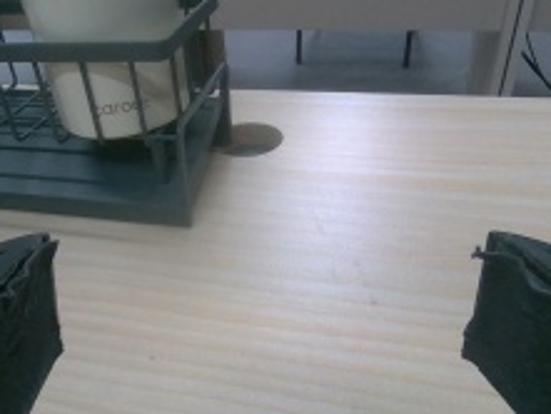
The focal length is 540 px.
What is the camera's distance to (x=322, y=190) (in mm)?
330

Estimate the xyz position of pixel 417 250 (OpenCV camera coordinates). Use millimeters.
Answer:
(71, 22, 283)

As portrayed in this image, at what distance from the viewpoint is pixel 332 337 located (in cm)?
23.5

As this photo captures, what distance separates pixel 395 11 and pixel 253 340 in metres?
1.409

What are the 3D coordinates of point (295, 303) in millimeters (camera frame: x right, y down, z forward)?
(9, 45, 252)

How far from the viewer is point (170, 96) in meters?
0.285

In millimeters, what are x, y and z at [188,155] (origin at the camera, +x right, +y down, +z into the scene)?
(-51, -30, 312)

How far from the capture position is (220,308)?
24.9 centimetres

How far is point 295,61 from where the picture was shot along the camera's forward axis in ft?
7.403

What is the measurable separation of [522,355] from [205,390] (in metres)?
0.149

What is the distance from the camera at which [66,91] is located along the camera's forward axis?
27.4cm

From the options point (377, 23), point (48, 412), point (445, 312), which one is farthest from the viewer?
point (377, 23)

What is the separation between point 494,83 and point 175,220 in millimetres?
1445

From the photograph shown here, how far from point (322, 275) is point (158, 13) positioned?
0.499ft

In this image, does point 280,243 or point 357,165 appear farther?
point 357,165

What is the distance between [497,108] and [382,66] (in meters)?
1.824

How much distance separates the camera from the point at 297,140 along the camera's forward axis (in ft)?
1.254

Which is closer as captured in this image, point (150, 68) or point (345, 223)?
point (150, 68)

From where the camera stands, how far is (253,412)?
0.669 feet

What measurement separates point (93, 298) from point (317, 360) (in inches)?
4.42

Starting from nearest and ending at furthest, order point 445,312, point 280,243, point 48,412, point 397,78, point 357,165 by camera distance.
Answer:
1. point 48,412
2. point 445,312
3. point 280,243
4. point 357,165
5. point 397,78

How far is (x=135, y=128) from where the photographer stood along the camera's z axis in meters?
0.283

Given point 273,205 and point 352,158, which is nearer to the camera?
point 273,205
